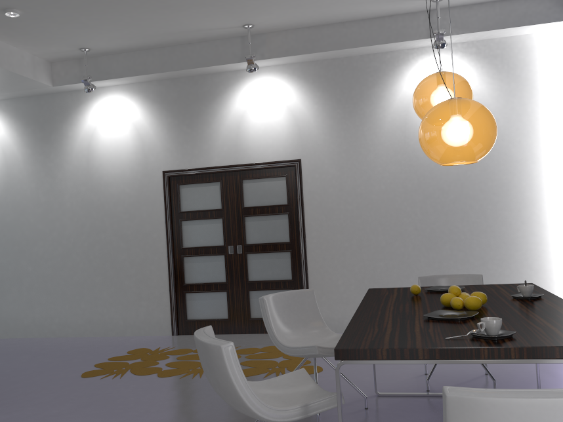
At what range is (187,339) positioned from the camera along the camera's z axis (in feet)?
22.6

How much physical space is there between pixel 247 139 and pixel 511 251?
326 centimetres

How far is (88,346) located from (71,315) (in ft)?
2.94

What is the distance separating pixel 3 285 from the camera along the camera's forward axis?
773 cm

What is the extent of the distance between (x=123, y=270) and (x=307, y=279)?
2378mm

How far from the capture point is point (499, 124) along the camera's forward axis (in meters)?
6.42

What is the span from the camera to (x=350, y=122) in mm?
6771

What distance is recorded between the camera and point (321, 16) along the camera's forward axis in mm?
6278

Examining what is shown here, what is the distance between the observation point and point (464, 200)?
6.49 metres

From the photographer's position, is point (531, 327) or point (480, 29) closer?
point (531, 327)

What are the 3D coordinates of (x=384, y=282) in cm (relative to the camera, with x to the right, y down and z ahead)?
(118, 81, 666)

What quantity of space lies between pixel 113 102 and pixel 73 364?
3.33 metres

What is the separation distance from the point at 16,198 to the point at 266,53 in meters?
3.87

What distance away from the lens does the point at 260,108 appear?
7001 millimetres

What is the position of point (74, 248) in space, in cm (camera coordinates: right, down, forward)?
(-269, 48, 751)

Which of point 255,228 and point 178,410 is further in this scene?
point 255,228

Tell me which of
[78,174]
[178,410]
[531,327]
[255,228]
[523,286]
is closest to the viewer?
[531,327]

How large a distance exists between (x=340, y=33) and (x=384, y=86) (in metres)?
0.78

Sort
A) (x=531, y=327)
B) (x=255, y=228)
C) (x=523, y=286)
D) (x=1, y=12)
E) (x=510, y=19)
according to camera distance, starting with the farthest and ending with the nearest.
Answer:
(x=255, y=228), (x=510, y=19), (x=1, y=12), (x=523, y=286), (x=531, y=327)

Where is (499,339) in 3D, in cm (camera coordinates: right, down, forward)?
(85, 50, 229)

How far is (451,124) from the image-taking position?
8.64 feet

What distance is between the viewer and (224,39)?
679cm

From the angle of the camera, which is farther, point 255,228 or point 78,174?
point 78,174
